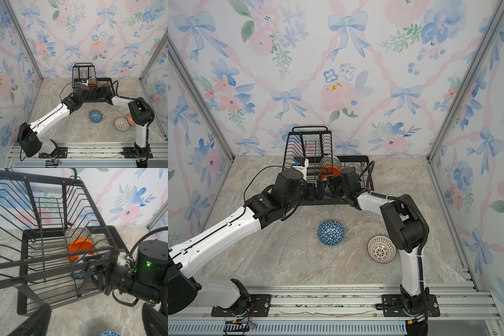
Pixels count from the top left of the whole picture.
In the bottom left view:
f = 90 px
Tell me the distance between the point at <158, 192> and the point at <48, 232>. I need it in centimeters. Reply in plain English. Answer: Straight line: 62.1 centimetres.
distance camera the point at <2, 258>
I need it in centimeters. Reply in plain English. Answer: The camera is 39.6 centimetres from the point at <2, 258>.
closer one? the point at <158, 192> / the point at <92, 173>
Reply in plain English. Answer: The point at <92, 173>, it seems.
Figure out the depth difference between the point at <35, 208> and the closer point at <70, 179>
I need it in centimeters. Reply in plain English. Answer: Looks like 5.2 centimetres.
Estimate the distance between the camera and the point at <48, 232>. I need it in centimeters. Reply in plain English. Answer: Estimated at 43.6 centimetres.
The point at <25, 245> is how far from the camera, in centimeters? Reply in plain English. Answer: Roughly 39.0 centimetres.
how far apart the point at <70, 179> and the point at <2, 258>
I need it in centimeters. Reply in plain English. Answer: They're about 35.9 centimetres apart.
